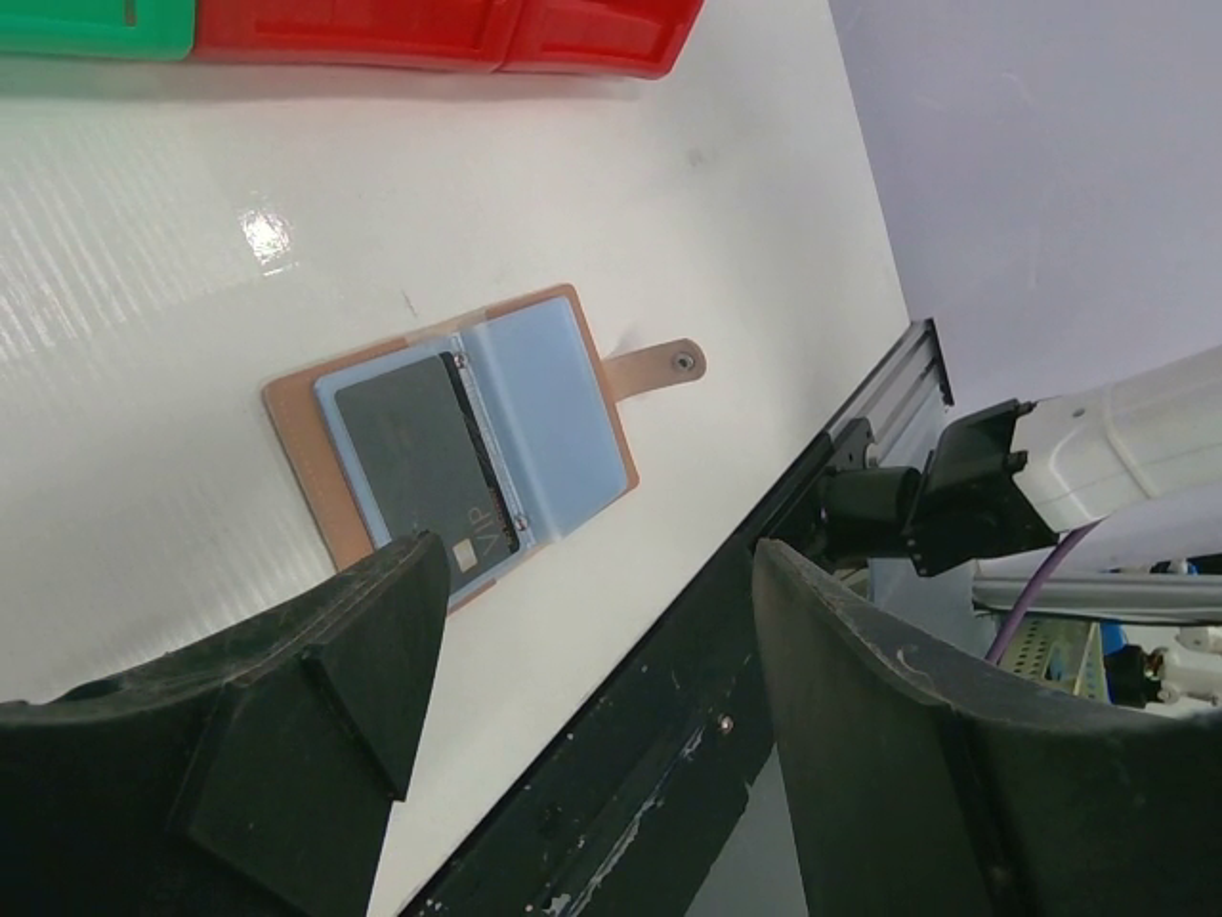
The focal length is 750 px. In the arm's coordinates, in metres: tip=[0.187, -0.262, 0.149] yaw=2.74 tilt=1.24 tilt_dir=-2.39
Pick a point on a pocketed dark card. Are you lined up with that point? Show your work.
Pocketed dark card: pixel (409, 419)
Spot straight below the gripper: (279, 556)
Error right in the picture ≈ 0.040 m
Error up in the picture ≈ 0.051 m
Picture right, in the arm's axes = (cos(yaw), sin(yaw)) = (cos(2.74), sin(2.74)) = (-0.920, 0.391)
Picture up, in the arm's axes = (-sin(yaw), cos(yaw)) = (-0.391, -0.920)
Move = error right · picture right + error up · picture up = 0.040 · (-0.920, 0.391) + 0.051 · (-0.391, -0.920) = (-0.057, -0.031) m
New position = tip + move = (0.187, -0.262) + (-0.057, -0.031) = (0.130, -0.293) m
Distance to move = √((-0.057)² + (-0.031)²) = 0.065 m
Lined up (within 0.02 m)? 0.065 ≥ 0.02, so no
